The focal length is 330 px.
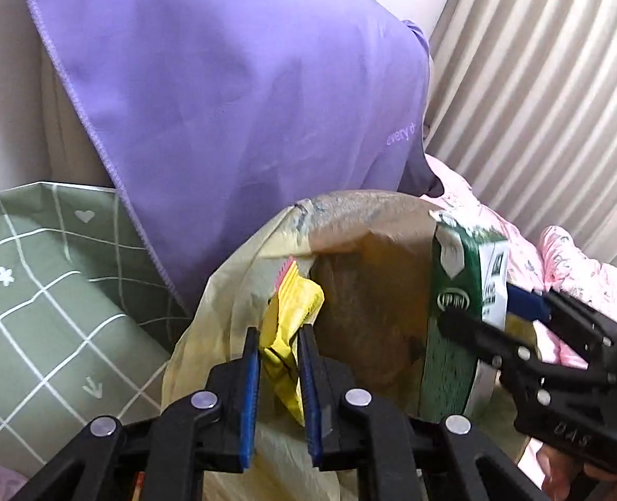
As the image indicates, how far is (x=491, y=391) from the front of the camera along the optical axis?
0.17 m

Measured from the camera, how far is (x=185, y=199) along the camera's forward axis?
0.663ft

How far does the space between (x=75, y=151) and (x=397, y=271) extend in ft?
0.73

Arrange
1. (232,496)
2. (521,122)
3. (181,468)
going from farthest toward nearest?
(521,122), (232,496), (181,468)

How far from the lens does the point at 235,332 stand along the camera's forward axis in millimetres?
149

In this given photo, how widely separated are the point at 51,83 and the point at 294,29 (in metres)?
0.17

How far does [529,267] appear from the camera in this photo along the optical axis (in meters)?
1.25

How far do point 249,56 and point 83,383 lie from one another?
0.24 metres

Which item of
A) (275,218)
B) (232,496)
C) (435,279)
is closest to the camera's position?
(232,496)

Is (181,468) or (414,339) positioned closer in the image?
(181,468)

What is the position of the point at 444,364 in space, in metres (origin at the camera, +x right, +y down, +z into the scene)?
(0.078, 0.063, 0.166)

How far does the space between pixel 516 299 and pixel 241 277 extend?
17.1 centimetres

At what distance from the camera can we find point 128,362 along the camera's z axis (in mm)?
182

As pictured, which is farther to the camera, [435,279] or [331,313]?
[331,313]

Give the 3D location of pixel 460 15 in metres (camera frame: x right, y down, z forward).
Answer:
(0.882, -1.296, 1.318)

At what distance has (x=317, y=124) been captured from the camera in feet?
0.87

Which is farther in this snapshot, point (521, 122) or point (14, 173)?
point (521, 122)

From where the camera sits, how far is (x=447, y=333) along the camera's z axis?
0.516 feet

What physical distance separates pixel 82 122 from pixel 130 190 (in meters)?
0.06

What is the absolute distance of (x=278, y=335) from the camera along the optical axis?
4.41 inches

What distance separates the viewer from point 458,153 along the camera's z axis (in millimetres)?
1793

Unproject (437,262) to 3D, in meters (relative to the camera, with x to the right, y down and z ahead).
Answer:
(0.067, 0.006, 0.160)

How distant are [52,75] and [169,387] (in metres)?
0.20
